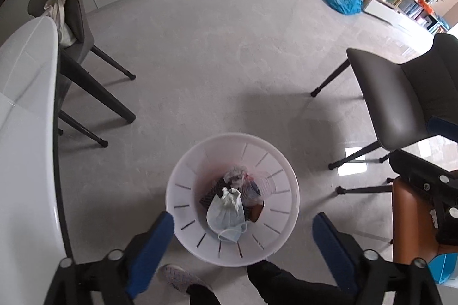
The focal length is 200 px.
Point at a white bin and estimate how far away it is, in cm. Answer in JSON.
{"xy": [208, 160], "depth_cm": 44.7}
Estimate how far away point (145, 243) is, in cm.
8.5
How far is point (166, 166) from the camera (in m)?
0.87
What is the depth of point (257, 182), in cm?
54.8
